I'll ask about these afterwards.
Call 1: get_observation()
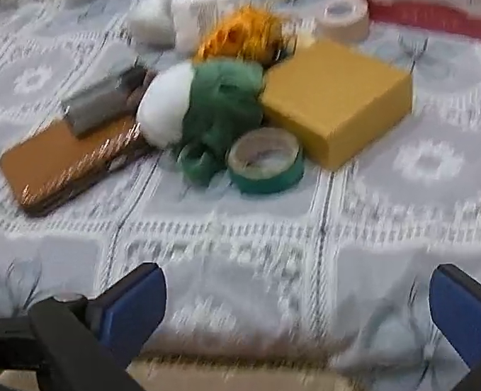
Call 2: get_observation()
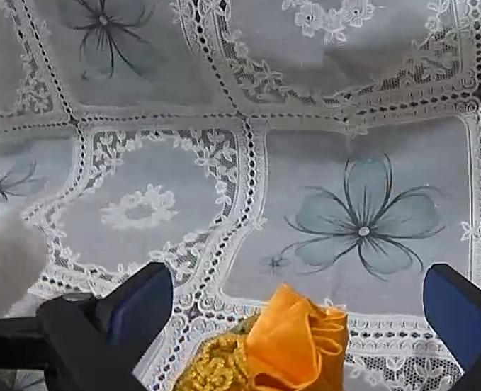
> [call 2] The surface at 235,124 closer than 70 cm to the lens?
yes
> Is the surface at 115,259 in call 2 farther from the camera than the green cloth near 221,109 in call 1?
no
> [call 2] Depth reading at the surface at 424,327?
roughly 19.3 cm
